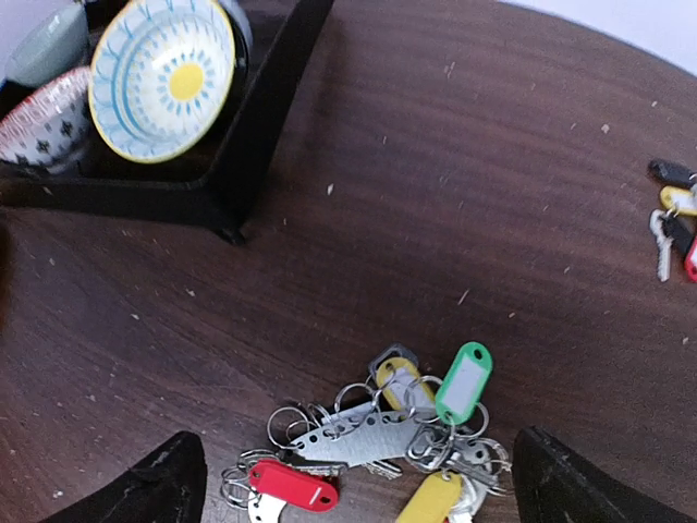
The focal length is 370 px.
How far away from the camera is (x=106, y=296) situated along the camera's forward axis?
0.229 m

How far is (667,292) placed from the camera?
0.189m

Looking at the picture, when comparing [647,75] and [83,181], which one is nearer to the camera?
[83,181]

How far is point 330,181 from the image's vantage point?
9.55 inches

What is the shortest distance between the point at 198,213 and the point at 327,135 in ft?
0.373

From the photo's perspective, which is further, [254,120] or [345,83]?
[345,83]

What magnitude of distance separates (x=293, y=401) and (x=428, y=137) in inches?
7.63

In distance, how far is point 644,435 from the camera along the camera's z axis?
0.524 feet

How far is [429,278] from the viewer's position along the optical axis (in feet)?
0.694

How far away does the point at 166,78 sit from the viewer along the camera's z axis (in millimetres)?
241

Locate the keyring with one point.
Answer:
[381,436]

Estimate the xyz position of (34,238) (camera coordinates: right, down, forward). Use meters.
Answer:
(-0.304, -0.019, 0.261)

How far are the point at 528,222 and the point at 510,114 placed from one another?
0.093m

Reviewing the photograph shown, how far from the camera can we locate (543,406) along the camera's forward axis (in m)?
0.177

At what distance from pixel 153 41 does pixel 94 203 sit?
13.0 centimetres

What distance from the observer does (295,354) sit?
203mm

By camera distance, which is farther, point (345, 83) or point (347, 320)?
point (345, 83)

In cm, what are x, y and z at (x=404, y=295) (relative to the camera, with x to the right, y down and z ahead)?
(2.9, 2.2, 20.9)
